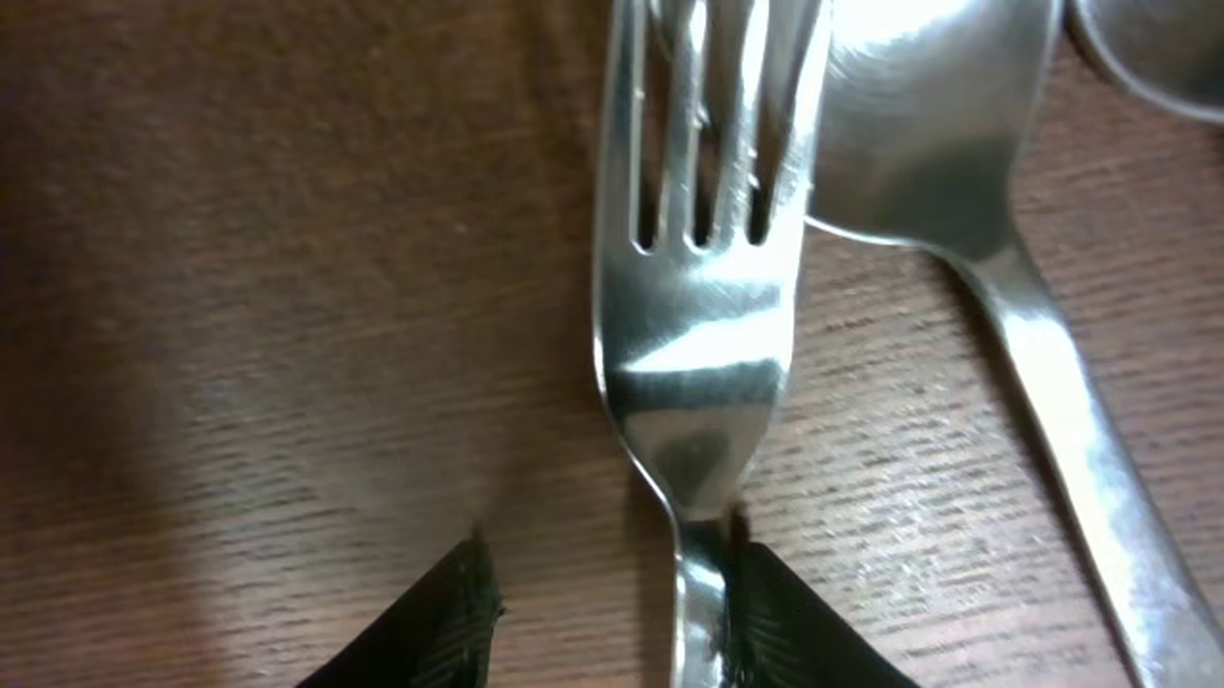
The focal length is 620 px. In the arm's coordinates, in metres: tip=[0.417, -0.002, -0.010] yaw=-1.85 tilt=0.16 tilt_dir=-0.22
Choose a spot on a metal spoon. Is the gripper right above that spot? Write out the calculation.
Metal spoon: at (1154, 39)
Spot straight below the gripper: (605, 555)
Offset right in the picture ≈ 0.065 m
Offset up in the picture ≈ 0.074 m
Picture right, in the arm's axes = (cos(yaw), sin(yaw)) = (cos(-1.85), sin(-1.85)) = (-0.276, -0.961)
Picture up, in the arm's axes = (-sin(yaw), cos(yaw)) = (0.961, -0.276)
Move = offset right * picture right + offset up * picture up = 0.065 * (-0.276, -0.961) + 0.074 * (0.961, -0.276) = (0.053, -0.083) m
Goal = tip + move = (0.417, -0.002) + (0.053, -0.083) = (0.470, -0.085) m
Length of the move = sqrt(0.053^2 + (-0.083)^2) = 0.098 m
Lined up (within 0.02 m)? 0.098 >= 0.02, so no
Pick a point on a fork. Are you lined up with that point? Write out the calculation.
Fork: at (695, 295)
Spot straight below the gripper: (605, 555)
Offset right in the picture ≈ 0.011 m
Offset up in the picture ≈ 0.044 m
Picture right, in the arm's axes = (cos(yaw), sin(yaw)) = (cos(-1.85), sin(-1.85)) = (-0.276, -0.961)
Picture up, in the arm's axes = (-sin(yaw), cos(yaw)) = (0.961, -0.276)
Move = offset right * picture right + offset up * picture up = 0.011 * (-0.276, -0.961) + 0.044 * (0.961, -0.276) = (0.039, -0.023) m
Goal = tip + move = (0.417, -0.002) + (0.039, -0.023) = (0.456, -0.025) m
Length of the move = sqrt(0.039^2 + (-0.023)^2) = 0.045 m
Lined up (within 0.02 m)? 0.045 >= 0.02, so no
